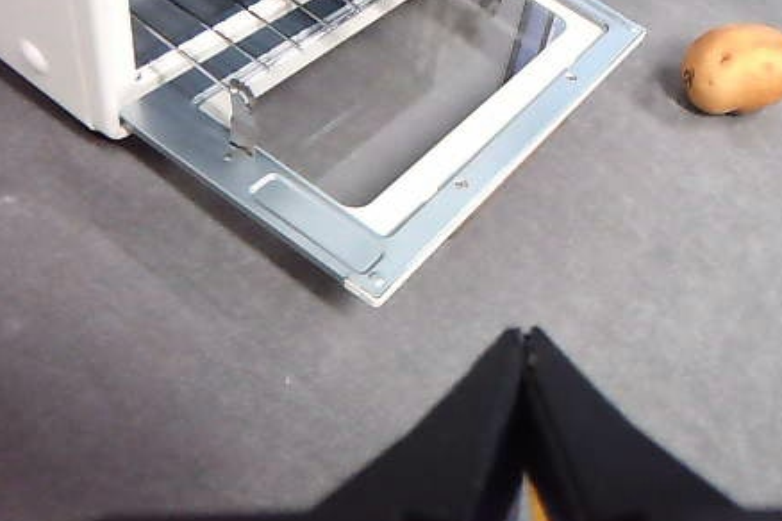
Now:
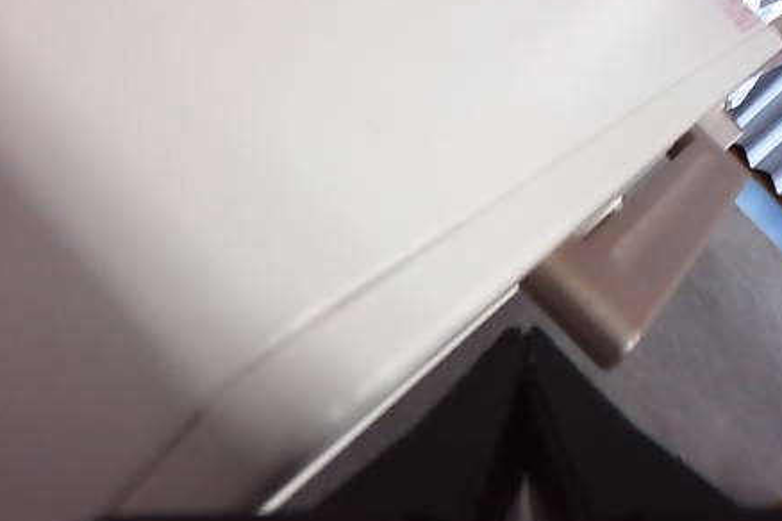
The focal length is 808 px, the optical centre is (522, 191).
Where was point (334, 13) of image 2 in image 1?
out of view
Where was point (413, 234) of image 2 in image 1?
out of view
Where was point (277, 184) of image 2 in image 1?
out of view
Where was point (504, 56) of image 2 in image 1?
out of view
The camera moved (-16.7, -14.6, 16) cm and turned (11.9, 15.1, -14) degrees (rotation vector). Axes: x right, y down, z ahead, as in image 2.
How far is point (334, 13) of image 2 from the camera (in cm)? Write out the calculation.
Match in image 1: out of view, so can't triangulate
Estimated depth ≈ 14.7 cm
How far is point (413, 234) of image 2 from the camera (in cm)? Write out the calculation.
Match in image 1: out of view, so can't triangulate
Estimated depth ≈ 12.2 cm
